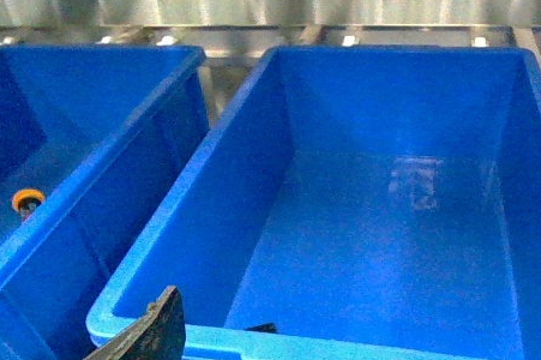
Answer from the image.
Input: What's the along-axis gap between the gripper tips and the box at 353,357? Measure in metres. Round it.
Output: 0.13 metres
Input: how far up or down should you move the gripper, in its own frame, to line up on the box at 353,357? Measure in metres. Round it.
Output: down 0.15 metres
